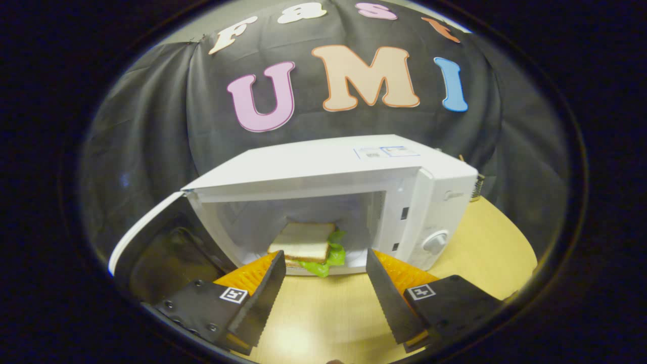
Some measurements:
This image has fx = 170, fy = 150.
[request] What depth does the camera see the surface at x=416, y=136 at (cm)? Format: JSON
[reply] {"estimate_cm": 51.6}
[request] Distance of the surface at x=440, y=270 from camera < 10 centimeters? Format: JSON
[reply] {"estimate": false}
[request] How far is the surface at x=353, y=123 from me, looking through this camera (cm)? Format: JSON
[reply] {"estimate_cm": 51.6}
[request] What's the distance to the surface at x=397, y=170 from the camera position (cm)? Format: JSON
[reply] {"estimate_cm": 16.9}
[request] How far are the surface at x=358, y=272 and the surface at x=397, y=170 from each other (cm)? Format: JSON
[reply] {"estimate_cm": 24.0}
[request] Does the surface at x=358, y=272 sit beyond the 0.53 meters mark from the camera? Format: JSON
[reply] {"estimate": false}
